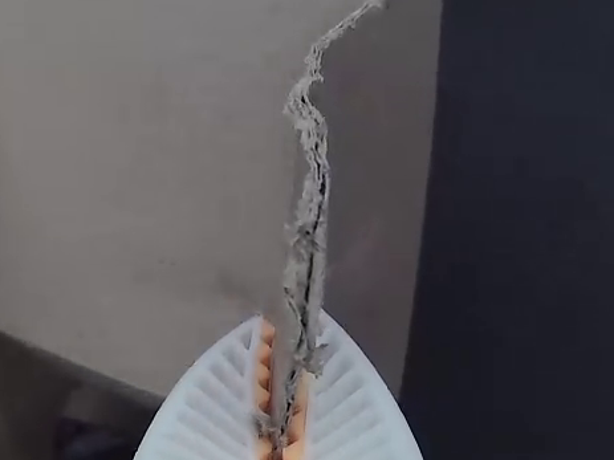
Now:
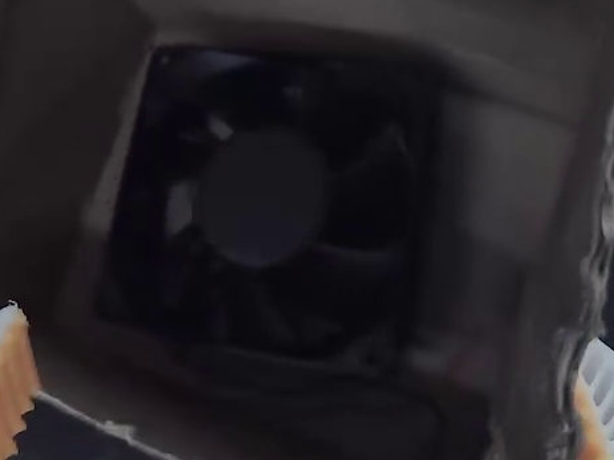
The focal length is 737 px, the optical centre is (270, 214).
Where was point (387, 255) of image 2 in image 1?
out of view
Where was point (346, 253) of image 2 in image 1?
out of view
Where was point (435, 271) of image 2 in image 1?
out of view
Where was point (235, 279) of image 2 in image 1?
out of view
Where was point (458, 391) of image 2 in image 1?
out of view
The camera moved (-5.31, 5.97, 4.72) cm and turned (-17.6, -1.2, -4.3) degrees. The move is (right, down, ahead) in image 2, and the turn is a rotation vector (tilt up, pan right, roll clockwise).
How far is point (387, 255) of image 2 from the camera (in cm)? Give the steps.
Same point in image 1: out of view, so can't triangulate
Estimated depth: about 21.4 cm
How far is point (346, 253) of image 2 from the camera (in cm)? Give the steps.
Same point in image 1: out of view, so can't triangulate
Estimated depth: about 21.6 cm
